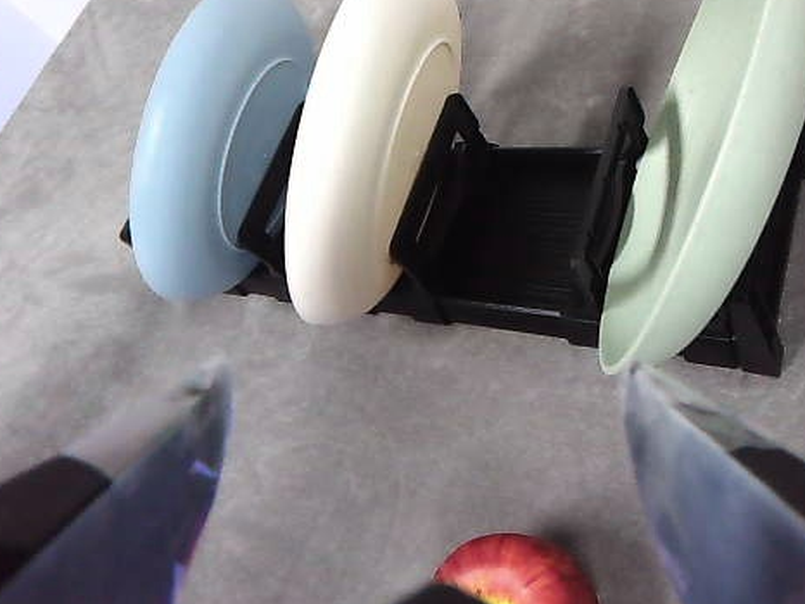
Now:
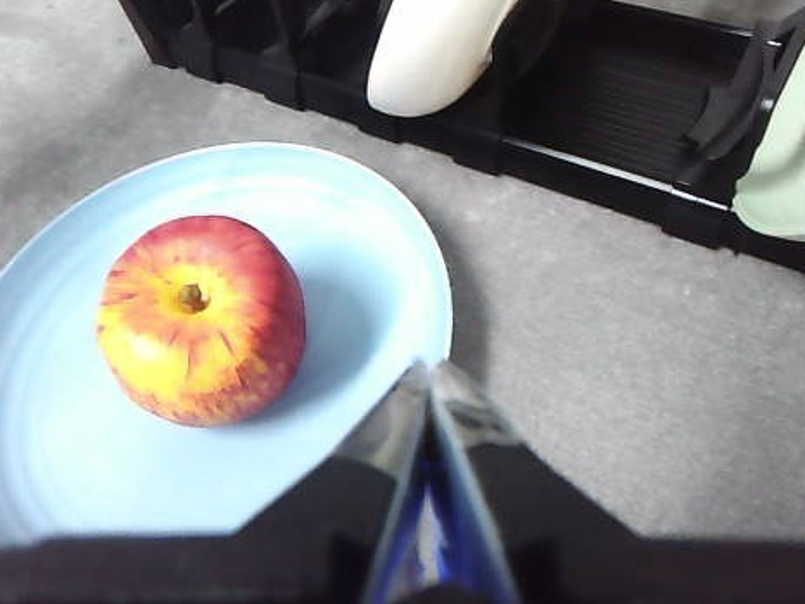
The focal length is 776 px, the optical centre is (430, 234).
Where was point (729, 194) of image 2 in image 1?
[599, 311]
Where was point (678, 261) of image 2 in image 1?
[588, 366]
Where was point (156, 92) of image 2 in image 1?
[205, 315]
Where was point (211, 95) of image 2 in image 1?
[242, 307]
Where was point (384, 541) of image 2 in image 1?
on the gripper
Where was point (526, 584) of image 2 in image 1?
on the gripper
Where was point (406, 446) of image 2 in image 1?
on the gripper
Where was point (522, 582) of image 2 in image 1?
on the gripper
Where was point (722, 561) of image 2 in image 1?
on the gripper
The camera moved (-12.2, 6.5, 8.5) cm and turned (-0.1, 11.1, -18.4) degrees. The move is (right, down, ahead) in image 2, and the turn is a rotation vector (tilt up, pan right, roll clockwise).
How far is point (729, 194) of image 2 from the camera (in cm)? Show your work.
Match in image 1: (599, 311)
Lens distortion: small
Without the rotation = (599, 311) rotated by (0.1, -11.1, 18.4) degrees = (417, 333)
Parallax in x = 417 - 729 = -312 px
Pixels from centre = 417 - 430 = -13 px
Depth = (focal length * move right - pixels from centre * move ahead) / parallax = (776 * (-12.2) - (-13) * 8.5) / (-312) = (-9467.2 - (-110.5)) / (-312) = -9356.7 / (-312) = 30.0 cm
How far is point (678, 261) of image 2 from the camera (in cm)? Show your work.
Match in image 1: (588, 366)
Lens distortion: small
Without the rotation = (588, 366) rotated by (0.1, -11.1, 18.4) degrees = (390, 381)
Parallax in x = 390 - 678 = -288 px
Pixels from centre = 390 - 430 = -40 px
Depth = (focal length * move right - pixels from centre * move ahead) / parallax = (776 * (-12.2) - (-40) * 8.5) / (-288) = (-9467.2 - (-340)) / (-288) = -9127.2 / (-288) = 31.7 cm
